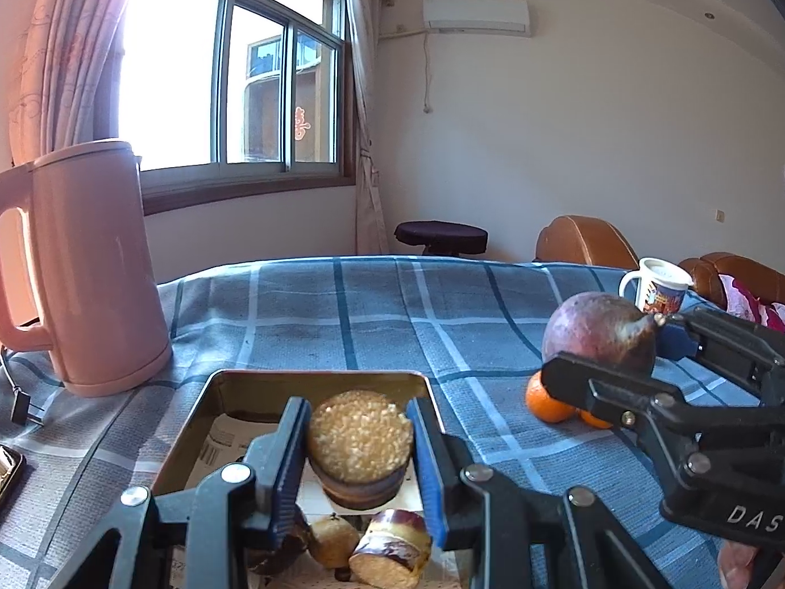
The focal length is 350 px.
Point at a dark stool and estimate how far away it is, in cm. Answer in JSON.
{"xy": [441, 239], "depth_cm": 202.6}
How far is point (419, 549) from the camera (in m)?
0.127
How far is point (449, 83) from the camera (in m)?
2.063
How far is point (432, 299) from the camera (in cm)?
42.0
